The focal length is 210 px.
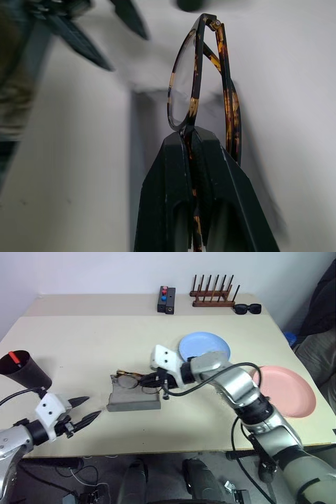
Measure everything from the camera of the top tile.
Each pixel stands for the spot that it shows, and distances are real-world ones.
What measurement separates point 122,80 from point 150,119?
0.07 m

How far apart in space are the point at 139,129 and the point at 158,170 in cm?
15.2

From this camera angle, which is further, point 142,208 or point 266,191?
point 266,191

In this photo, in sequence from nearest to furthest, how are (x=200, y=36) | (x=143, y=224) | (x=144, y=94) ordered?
(x=143, y=224) → (x=200, y=36) → (x=144, y=94)

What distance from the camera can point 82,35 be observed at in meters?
0.20

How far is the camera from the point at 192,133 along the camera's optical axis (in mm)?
86

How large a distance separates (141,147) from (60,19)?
5.79 inches

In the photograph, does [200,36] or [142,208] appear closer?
[142,208]

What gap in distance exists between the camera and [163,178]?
6.5cm

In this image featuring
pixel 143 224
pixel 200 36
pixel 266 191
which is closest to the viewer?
pixel 143 224

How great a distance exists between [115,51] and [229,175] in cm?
25.5

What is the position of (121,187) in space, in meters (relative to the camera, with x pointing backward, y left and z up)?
(-0.188, 0.041, -0.057)

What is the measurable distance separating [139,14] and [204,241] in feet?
0.72

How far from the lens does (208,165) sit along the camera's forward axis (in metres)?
0.07

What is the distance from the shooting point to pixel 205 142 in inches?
2.91

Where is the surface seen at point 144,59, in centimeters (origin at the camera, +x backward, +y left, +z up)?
(-27.3, 2.8, 8.8)

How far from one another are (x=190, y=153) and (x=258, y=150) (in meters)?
0.16

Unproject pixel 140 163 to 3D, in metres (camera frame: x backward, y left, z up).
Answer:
(-0.200, 0.025, -0.037)

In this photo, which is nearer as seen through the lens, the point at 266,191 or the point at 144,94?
the point at 266,191

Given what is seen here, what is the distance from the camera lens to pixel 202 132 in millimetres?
84

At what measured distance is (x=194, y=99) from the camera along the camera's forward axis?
90mm

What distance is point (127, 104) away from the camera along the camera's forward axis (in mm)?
236

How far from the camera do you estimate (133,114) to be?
0.750ft
